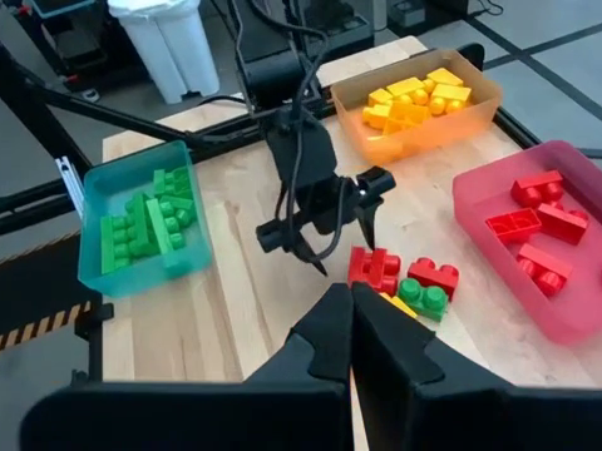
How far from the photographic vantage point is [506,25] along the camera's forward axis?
237.4 cm

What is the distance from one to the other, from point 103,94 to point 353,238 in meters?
2.614

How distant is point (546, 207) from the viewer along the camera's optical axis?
1.780 ft

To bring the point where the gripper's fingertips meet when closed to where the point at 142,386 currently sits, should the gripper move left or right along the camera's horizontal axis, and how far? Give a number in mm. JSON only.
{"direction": "left", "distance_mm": 28}

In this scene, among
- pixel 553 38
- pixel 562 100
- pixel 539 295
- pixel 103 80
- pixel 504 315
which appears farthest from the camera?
pixel 103 80

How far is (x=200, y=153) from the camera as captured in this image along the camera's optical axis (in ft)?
2.563

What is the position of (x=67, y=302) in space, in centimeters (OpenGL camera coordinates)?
(-97.7, -32.3, -171.7)

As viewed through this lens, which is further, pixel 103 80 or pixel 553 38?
pixel 103 80

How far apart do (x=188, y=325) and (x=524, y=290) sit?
0.442m

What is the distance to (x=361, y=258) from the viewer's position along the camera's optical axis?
55.3cm

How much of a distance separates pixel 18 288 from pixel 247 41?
1.893 m

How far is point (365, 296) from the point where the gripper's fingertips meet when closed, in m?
0.015

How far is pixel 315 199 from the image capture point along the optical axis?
0.447 m

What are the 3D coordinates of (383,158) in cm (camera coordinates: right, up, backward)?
(14.0, 11.3, -68.4)

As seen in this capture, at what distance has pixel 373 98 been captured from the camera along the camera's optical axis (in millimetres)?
757

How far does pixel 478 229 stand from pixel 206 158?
0.512 metres

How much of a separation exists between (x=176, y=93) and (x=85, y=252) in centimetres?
203.8

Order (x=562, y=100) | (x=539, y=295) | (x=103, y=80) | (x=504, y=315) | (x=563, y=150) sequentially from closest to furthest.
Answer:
(x=539, y=295), (x=504, y=315), (x=563, y=150), (x=562, y=100), (x=103, y=80)

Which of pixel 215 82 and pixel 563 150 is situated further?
pixel 215 82

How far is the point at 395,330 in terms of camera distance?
75 millimetres

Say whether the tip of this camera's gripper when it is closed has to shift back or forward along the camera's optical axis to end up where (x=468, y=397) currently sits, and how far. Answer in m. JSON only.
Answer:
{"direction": "back", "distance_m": 0.066}

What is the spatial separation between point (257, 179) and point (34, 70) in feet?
9.777

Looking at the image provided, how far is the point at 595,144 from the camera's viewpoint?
168.2 cm

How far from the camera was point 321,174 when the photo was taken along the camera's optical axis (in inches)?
15.61

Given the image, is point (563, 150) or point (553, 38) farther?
point (553, 38)

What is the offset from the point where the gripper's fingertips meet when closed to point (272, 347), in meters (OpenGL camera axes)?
(-0.051, -0.141, -0.423)

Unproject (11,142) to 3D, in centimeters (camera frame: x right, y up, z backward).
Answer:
(-180.8, 52.2, -258.2)
